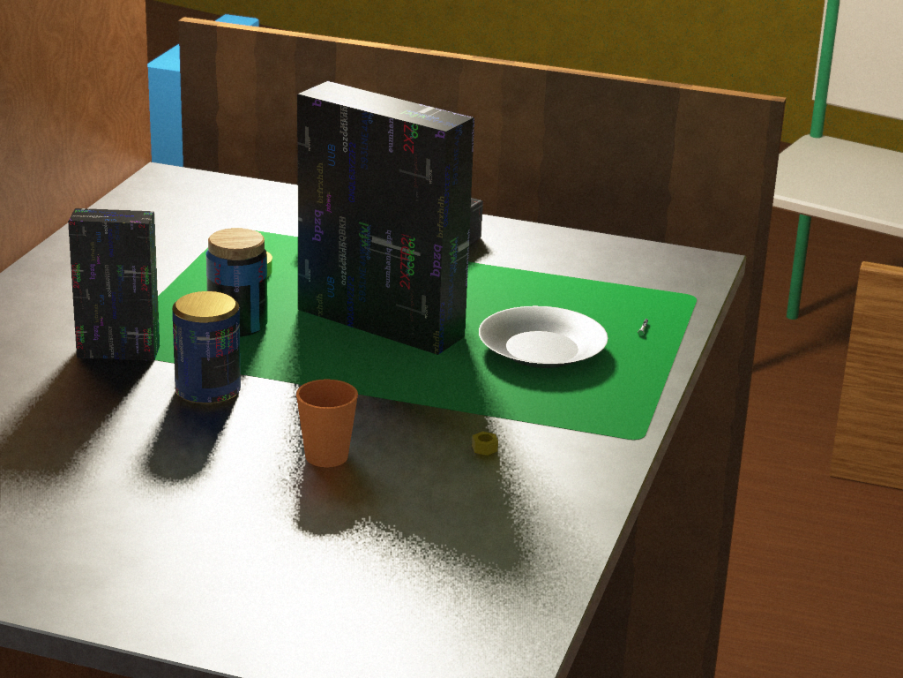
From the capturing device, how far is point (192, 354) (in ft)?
6.623

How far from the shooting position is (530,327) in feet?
7.345

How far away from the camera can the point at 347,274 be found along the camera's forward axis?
2210 mm

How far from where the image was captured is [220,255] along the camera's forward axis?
2.156m

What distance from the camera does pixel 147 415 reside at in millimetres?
2024

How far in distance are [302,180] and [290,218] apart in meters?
0.347

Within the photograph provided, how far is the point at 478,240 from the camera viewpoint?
2492 mm

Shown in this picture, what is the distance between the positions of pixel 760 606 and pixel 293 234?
4.173 ft

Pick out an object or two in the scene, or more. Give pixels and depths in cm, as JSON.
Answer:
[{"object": "plate", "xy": [542, 335], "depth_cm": 222.6}, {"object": "can", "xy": [206, 347], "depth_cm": 201.3}]

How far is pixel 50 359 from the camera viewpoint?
7.001ft

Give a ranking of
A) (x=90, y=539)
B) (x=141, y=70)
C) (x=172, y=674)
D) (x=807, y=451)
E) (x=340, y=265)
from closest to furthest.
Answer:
(x=172, y=674) < (x=90, y=539) < (x=340, y=265) < (x=141, y=70) < (x=807, y=451)

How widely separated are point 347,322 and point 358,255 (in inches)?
3.76

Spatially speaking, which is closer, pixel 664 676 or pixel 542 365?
pixel 542 365

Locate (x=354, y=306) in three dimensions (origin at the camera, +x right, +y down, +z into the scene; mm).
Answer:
(-119, -39, 2223)

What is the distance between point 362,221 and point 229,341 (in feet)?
0.804

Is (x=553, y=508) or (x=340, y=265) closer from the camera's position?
(x=553, y=508)

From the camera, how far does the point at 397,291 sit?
85.69 inches

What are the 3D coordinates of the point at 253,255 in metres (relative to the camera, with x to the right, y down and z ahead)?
(-0.235, -0.099, 2.162)
